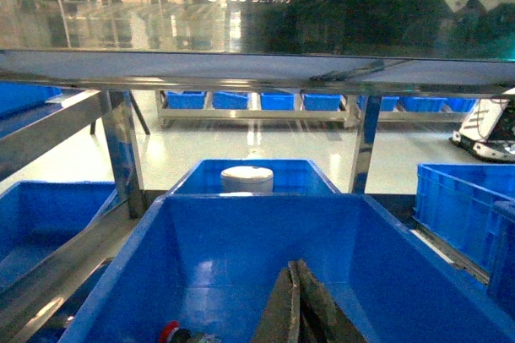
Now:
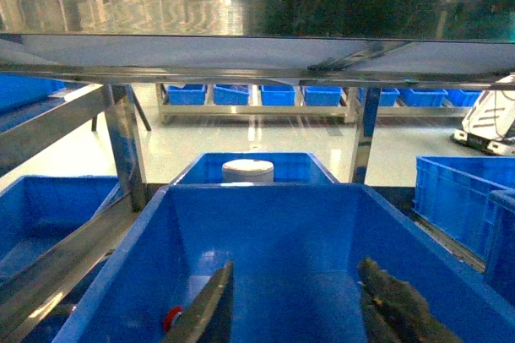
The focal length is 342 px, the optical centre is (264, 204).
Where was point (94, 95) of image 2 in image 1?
[92, 100]
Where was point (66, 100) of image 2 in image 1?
[63, 106]
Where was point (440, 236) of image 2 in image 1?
[441, 245]
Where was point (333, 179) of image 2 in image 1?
[334, 188]
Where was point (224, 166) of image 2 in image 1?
[223, 173]
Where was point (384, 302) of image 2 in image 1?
on the gripper
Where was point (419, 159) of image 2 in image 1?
[420, 167]
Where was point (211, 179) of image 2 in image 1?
[210, 186]
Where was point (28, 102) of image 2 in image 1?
[23, 109]
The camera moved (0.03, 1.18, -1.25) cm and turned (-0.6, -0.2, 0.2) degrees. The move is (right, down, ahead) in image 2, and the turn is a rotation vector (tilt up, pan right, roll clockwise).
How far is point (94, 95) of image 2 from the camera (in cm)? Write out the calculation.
Match in image 1: (92, 100)
Lens distortion: small
With the camera's turn undone = (92, 100) rotated by (0.6, 0.2, -0.2) degrees = (93, 97)
Parallax in y = 97 - 95 = 2 px, too small to triangulate
Estimated depth: about 81.1 cm
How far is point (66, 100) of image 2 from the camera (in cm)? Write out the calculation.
Match in image 1: (63, 106)
Lens distortion: small
With the camera's turn undone = (63, 106) rotated by (0.6, 0.2, -0.2) degrees = (64, 103)
Parallax in y = 103 - 100 = 3 px, too small to triangulate
Estimated depth: about 70.4 cm
